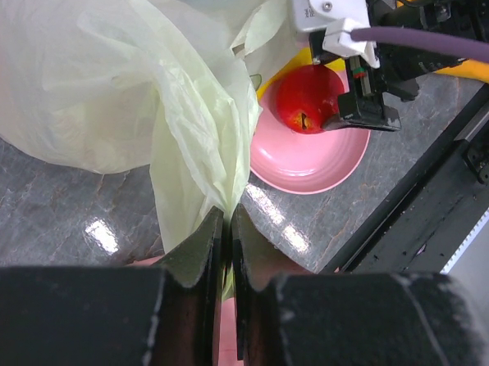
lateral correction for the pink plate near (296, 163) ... 8.5cm to the right
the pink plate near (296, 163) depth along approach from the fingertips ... 18.9cm
